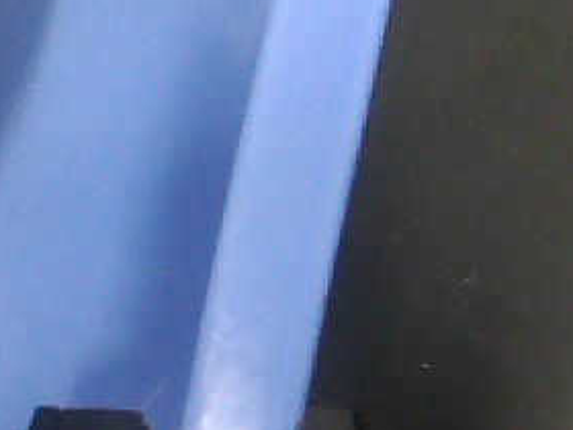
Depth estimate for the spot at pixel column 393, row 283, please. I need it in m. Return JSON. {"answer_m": 0.146}
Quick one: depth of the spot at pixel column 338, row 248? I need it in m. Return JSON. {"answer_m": 0.146}
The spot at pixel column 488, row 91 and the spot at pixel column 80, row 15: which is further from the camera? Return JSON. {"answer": "spot at pixel column 80, row 15"}
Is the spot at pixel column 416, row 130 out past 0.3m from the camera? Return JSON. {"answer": false}
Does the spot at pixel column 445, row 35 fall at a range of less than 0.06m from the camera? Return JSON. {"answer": false}
